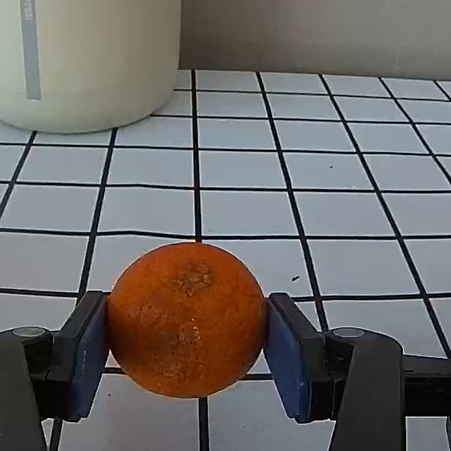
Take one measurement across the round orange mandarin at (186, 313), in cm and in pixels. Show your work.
Real span ≈ 3.8 cm
Opposite edges: (183, 242), (190, 398)
Span in the image = √((190 - 183)² + (398 - 242)²) = 156 px
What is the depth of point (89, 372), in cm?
11.0
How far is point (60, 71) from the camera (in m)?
0.318
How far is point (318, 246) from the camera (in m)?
0.263
